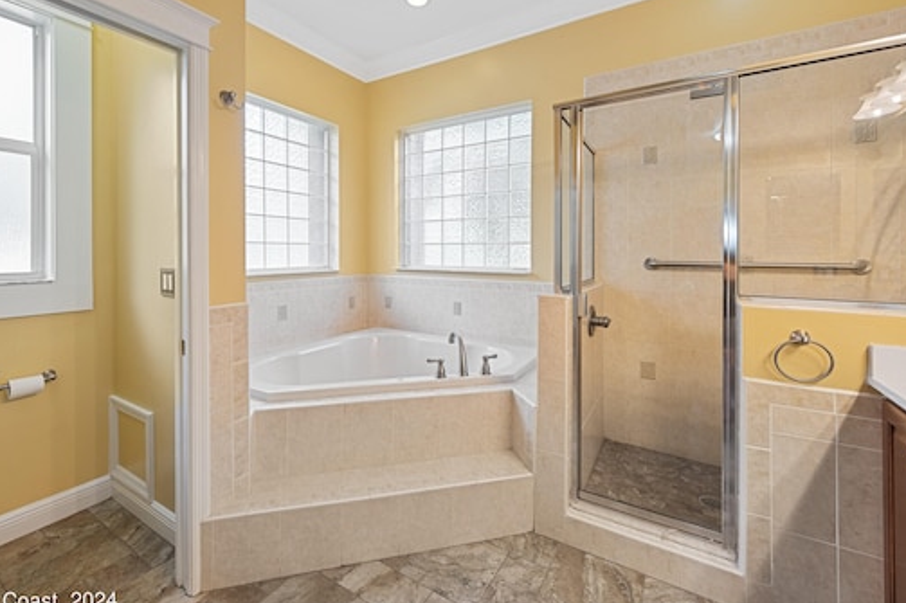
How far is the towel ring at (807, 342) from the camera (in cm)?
135.8
